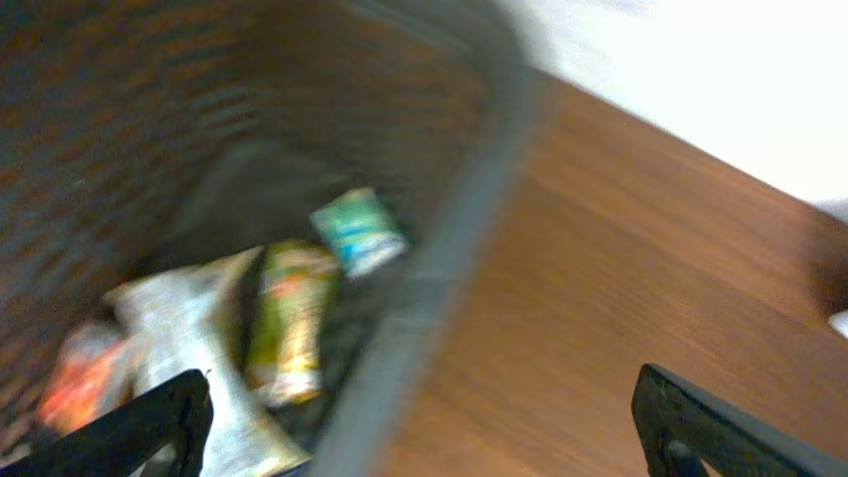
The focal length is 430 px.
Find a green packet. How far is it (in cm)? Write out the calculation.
Pixel: (301, 266)
Edge pixels: (278, 406), (306, 242)
Size in the image = √((306 − 278)² + (406 − 242)²) = 166 px
Physical size ≈ 14.2 cm
Distance = focal length × physical size / size in the image = 430 × 14.2 / 166 = 36.8 cm
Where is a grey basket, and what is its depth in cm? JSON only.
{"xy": [204, 113], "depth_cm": 42.3}
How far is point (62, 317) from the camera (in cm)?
35.3
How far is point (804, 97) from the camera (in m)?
0.421
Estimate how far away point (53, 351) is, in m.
0.356
